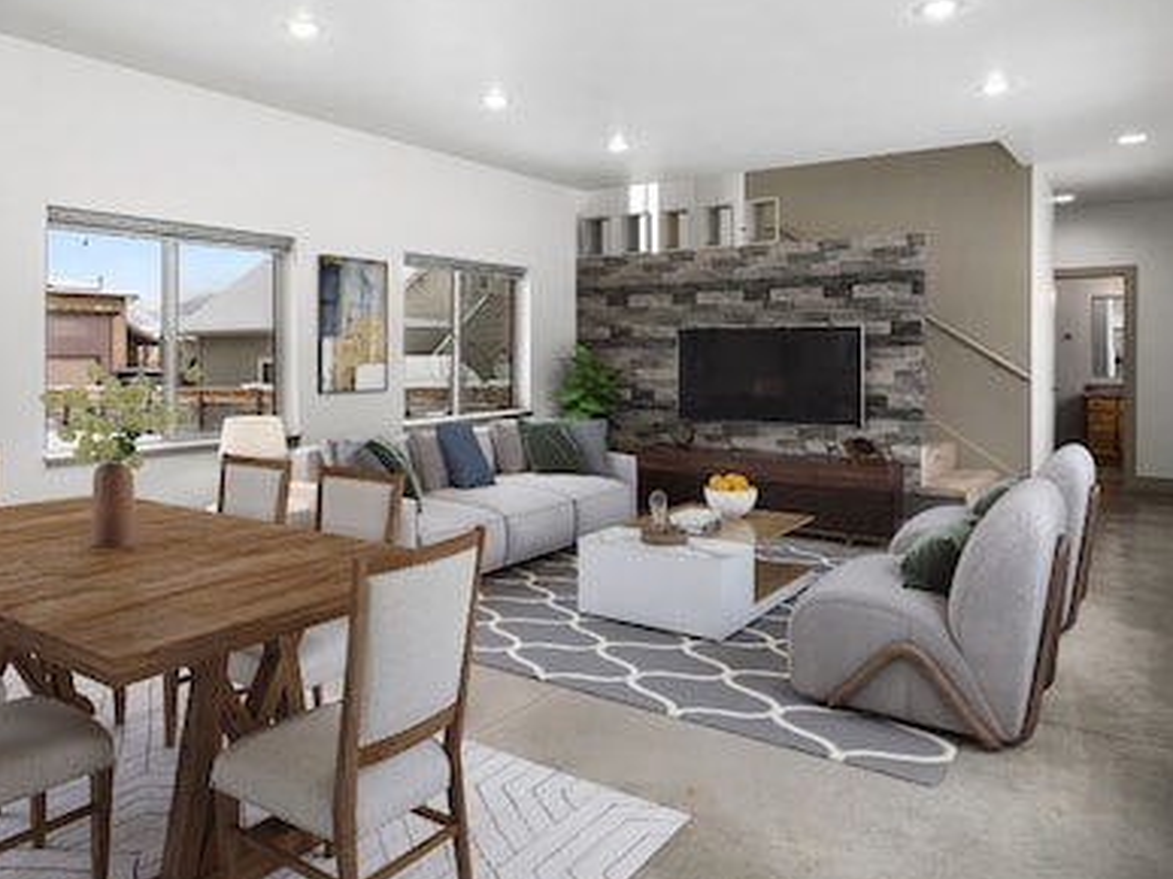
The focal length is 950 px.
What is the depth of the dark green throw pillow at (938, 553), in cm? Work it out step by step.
Edge pixels: (963, 519), (933, 595)
Actual span ≈ 29.6 cm
Apparent span = sqrt((963 - 933)^2 + (595 - 519)^2) = 82 px
Depth = focal length * actual span / apparent span = 950 * 29.6 / 82 = 342.9 cm
